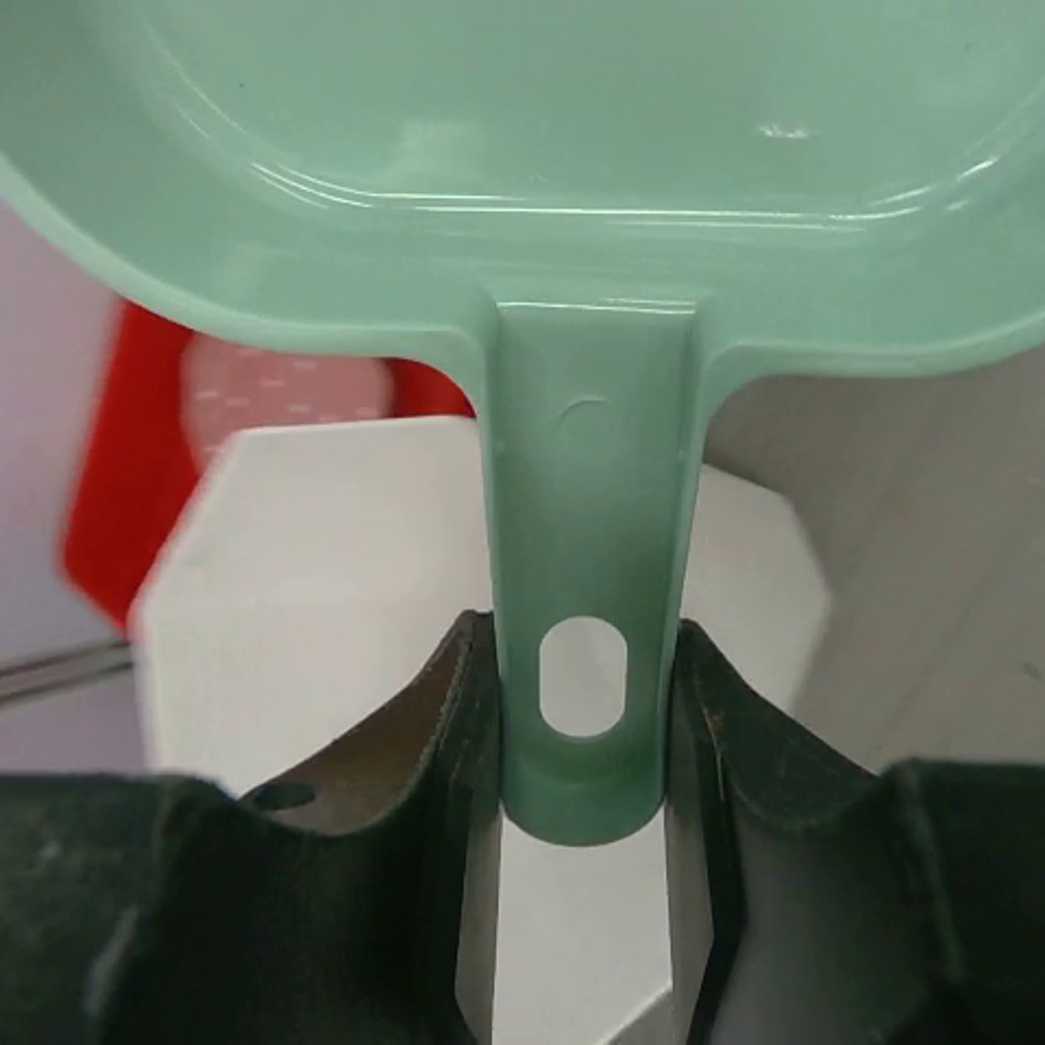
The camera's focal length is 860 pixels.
If the picture were mirrored top-to-bottom, would the green dustpan then sit nearer the bottom edge than the handle?
Answer: yes
Trimming the picture strip by strip from its bottom, does the green dustpan survive longer than the handle?
Answer: yes
